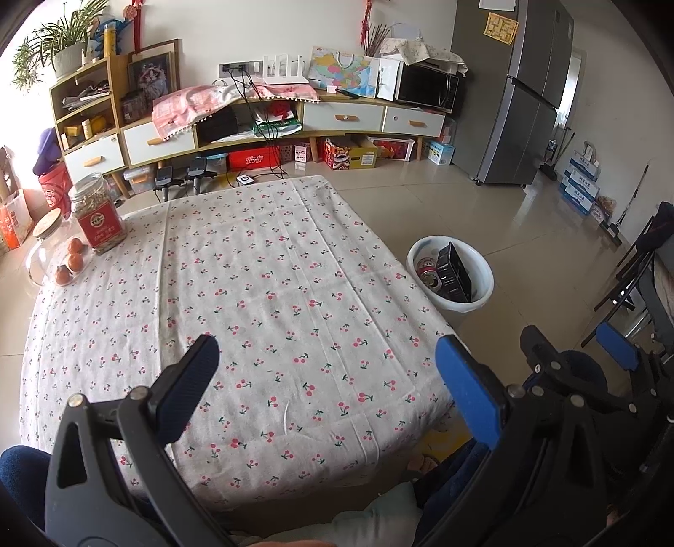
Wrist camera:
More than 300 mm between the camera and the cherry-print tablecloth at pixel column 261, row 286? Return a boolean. true
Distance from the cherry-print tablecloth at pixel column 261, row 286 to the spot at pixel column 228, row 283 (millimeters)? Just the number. 55
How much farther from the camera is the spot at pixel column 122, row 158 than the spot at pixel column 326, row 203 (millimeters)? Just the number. 359
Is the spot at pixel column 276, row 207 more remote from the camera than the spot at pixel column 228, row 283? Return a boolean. true
